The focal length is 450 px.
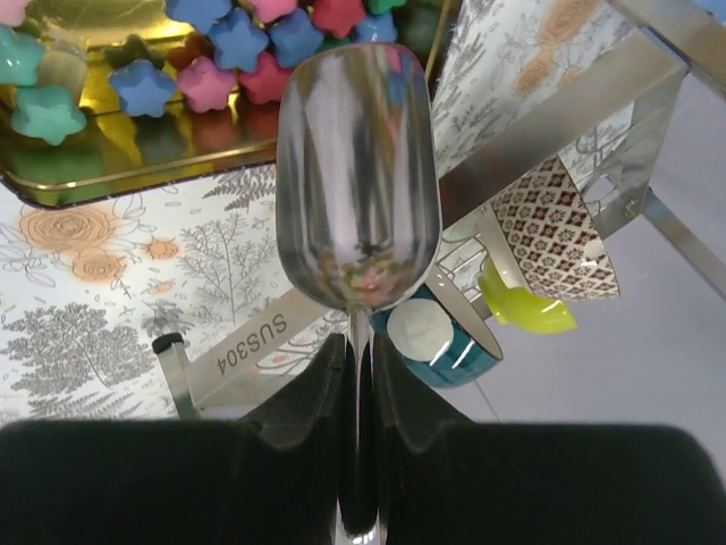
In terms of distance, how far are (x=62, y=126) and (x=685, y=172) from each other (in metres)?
0.504

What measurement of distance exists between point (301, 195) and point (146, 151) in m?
0.102

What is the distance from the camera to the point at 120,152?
0.586 ft

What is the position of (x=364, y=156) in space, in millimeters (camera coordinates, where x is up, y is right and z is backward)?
(31, 0, -114)

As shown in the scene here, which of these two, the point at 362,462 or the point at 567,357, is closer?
the point at 362,462

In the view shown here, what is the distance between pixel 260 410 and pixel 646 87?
0.243 metres

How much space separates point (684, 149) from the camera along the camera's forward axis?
16.76 inches

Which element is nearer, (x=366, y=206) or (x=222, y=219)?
(x=366, y=206)

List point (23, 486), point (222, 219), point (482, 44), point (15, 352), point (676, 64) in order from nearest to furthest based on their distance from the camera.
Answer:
point (23, 486)
point (676, 64)
point (482, 44)
point (222, 219)
point (15, 352)

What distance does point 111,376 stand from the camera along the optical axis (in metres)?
0.400

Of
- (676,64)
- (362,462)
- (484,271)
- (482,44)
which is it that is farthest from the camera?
(484,271)

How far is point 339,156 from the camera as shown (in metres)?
0.113

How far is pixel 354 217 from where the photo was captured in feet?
0.380

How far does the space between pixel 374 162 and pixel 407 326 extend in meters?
0.179

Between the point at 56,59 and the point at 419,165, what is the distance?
0.469ft

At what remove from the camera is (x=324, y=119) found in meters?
0.111

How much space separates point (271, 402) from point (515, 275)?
0.776 ft

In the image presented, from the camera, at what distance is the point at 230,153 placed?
0.614 feet

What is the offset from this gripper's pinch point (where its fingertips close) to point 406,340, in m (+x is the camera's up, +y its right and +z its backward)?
(-0.020, 0.029, -0.133)

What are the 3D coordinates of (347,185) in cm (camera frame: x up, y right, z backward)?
(2.4, -0.4, -11.5)

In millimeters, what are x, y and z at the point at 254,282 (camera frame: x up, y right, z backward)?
(-4, -90, -369)

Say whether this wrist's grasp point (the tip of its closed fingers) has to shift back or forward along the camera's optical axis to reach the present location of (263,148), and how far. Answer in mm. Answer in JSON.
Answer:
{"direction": "forward", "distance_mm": 42}

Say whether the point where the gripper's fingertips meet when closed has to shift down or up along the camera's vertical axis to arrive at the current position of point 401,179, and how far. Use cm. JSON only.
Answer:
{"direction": "up", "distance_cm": 4.4}

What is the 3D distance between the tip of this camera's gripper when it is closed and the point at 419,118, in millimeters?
71

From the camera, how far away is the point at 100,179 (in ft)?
0.558

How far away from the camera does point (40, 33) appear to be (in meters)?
0.156

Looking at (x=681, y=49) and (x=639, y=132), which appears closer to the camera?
(x=681, y=49)
